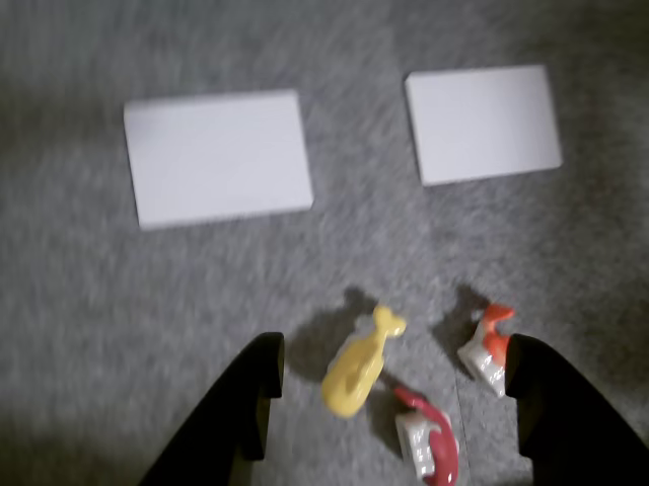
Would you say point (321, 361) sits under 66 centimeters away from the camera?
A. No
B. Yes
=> B
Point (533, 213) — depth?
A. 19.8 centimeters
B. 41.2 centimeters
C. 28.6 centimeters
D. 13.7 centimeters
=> C
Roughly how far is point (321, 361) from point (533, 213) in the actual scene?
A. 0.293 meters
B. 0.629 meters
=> A
